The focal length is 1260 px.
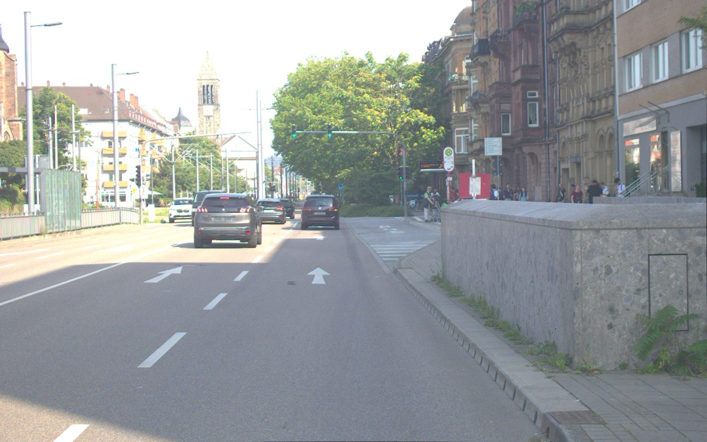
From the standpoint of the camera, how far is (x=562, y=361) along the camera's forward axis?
1078 cm

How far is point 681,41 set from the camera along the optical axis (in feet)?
155

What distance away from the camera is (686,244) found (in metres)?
10.1

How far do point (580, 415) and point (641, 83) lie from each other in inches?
1895

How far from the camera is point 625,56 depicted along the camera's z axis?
2222 inches

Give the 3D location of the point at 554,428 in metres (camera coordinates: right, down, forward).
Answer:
(1.31, 1.36, 8.16)

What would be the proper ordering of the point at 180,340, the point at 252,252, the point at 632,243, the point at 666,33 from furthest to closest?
the point at 666,33 > the point at 252,252 > the point at 180,340 > the point at 632,243

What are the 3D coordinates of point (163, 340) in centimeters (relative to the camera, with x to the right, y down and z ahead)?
(-203, 133, 1365)

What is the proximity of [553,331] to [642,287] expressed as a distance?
58.0 inches

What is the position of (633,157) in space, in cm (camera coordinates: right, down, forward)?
(1240, -257, 5545)

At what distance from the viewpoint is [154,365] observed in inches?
454

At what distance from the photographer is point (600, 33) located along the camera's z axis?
60.7 meters

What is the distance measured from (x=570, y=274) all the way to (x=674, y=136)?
130ft

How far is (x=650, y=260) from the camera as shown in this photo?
10.0 meters

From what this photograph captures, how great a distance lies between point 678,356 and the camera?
9959 mm

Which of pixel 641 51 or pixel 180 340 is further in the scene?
pixel 641 51

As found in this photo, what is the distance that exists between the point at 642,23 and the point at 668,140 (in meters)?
6.40

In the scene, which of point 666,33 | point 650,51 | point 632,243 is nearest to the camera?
point 632,243

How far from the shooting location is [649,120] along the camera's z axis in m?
52.1

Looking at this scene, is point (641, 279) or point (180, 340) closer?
point (641, 279)

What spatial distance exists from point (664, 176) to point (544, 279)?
40006 mm

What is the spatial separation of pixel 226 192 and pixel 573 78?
3575 cm
